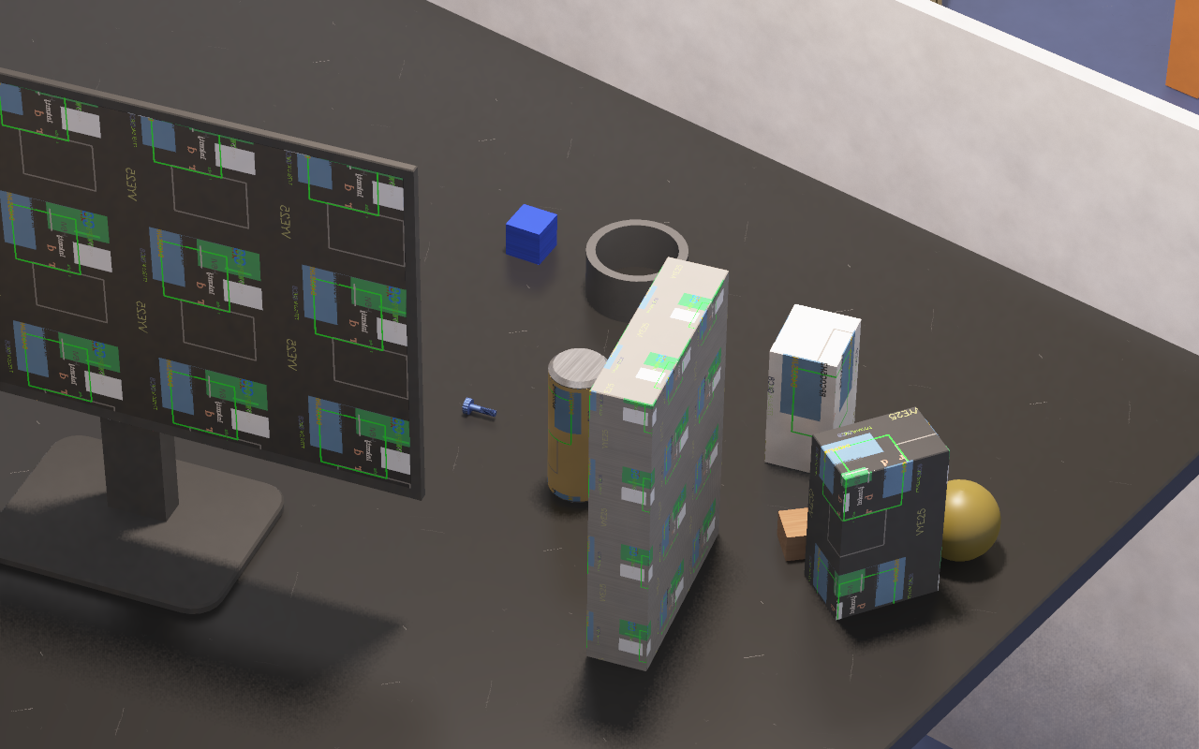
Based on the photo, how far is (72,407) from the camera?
10.992ft

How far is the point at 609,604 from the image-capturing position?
3251 mm

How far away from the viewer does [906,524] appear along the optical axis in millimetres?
3298

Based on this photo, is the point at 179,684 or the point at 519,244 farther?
the point at 519,244

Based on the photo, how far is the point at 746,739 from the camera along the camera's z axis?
322.3cm

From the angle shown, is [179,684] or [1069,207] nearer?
[179,684]

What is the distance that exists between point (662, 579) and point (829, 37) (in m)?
0.821

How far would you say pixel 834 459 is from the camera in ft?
10.681

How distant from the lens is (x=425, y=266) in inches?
145.80

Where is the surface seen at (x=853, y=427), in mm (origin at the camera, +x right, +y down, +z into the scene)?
(208, 43, 3287)

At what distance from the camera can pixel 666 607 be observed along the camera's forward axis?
10.819ft

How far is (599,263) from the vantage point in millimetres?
3630

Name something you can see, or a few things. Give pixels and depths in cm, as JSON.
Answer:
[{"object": "monitor", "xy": [196, 331], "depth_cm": 324.4}, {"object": "can", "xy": [570, 421], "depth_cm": 338.5}]

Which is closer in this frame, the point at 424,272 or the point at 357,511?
the point at 357,511

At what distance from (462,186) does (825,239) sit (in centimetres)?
34.9

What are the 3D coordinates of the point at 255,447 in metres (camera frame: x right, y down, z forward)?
(-0.283, 0.060, 3.298)

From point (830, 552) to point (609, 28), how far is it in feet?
3.107

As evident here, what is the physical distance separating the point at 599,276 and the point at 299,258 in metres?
0.527
